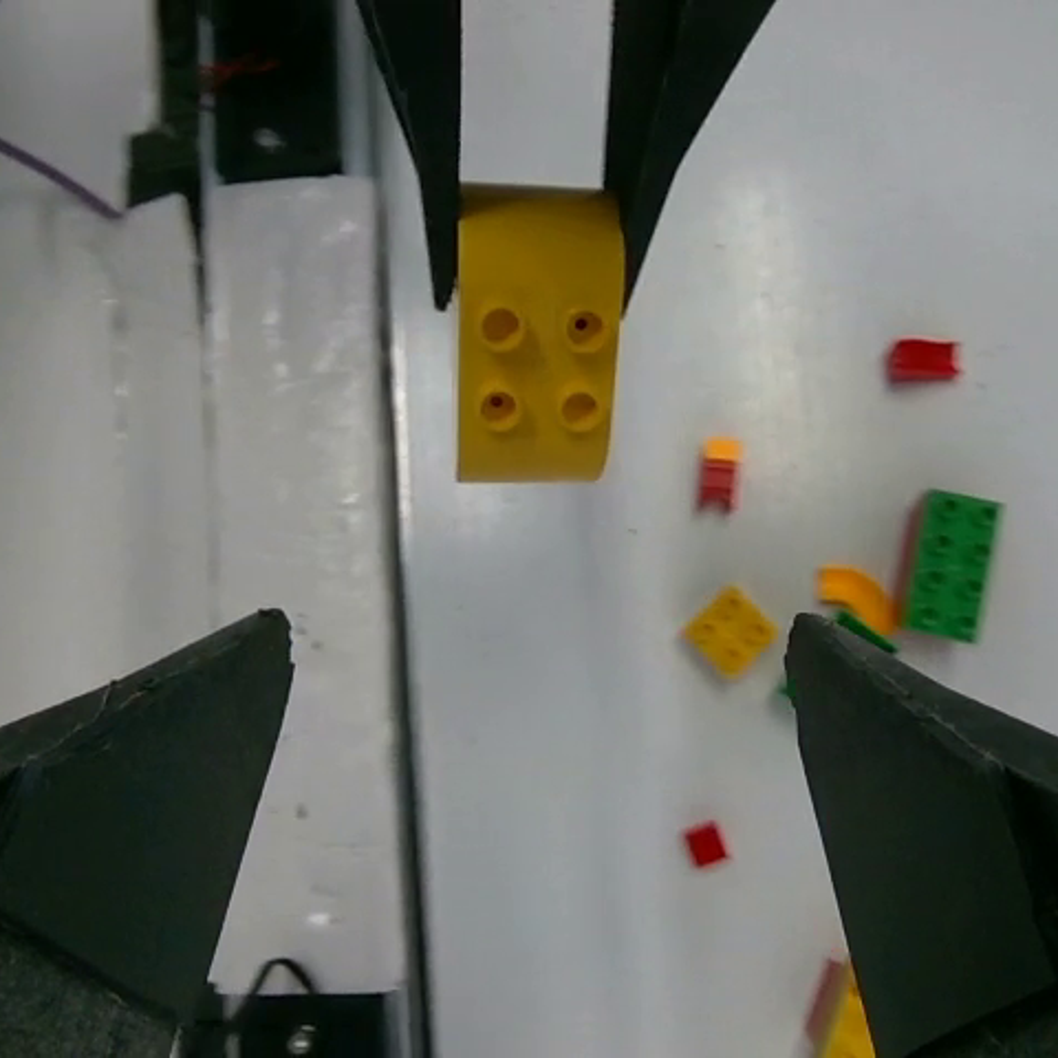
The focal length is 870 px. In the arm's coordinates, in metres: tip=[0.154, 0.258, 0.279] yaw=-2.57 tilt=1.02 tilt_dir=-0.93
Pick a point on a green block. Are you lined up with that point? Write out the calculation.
Green block: at (957, 527)
Where the gripper would land if lowered vertically: (626, 639)
Gap right in the image ≈ 0.146 m
Gap up in the image ≈ 0.048 m
Image right, in the arm's axes = (cos(yaw), sin(yaw)) = (cos(-2.57), sin(-2.57)) = (-0.841, -0.541)
Image up, in the arm's axes = (-sin(yaw), cos(yaw)) = (0.541, -0.841)
Move = gap right × image right + gap up × image up = 0.146 × (-0.841, -0.541) + 0.048 × (0.541, -0.841) = (-0.097, -0.119) m
Target = tip + move = (0.154, 0.258) + (-0.097, -0.119) = (0.057, 0.139) m
Length of the move = √((-0.097)² + (-0.119)²) = 0.154 m
Lined up (within 0.02 m)? 0.154 ≥ 0.02, so no
